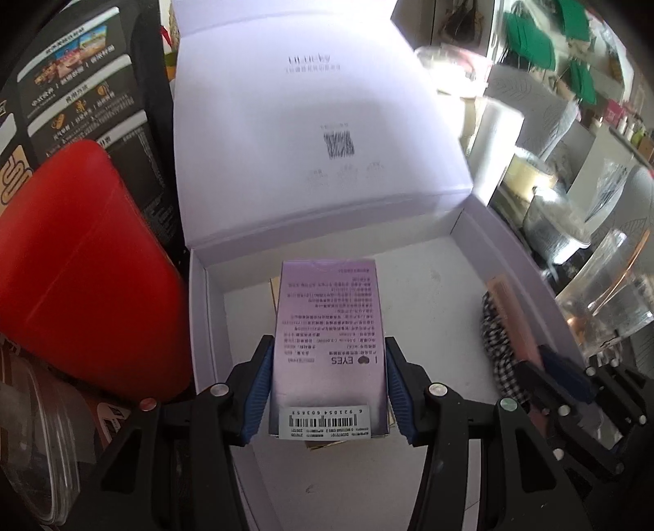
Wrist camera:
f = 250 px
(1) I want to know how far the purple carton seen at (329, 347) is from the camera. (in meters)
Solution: ~0.11 m
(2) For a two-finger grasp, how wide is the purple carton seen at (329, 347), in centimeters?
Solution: ~5 cm
